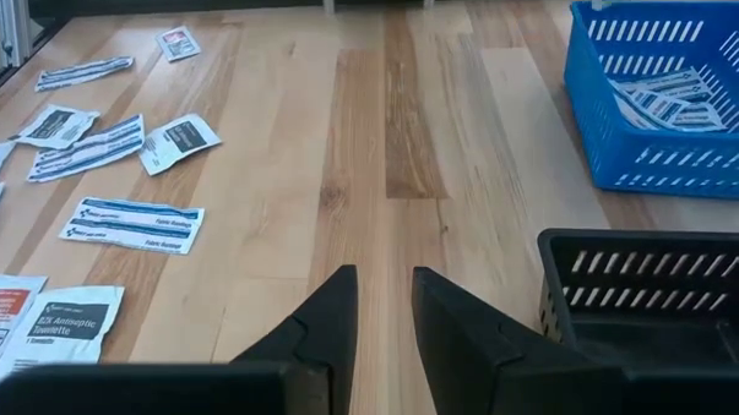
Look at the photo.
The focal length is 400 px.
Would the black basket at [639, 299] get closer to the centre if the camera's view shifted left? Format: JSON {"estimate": "no"}
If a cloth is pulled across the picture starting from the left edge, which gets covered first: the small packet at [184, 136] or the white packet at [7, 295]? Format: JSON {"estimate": "the white packet"}
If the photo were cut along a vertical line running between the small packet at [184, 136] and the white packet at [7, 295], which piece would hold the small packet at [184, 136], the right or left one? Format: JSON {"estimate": "right"}
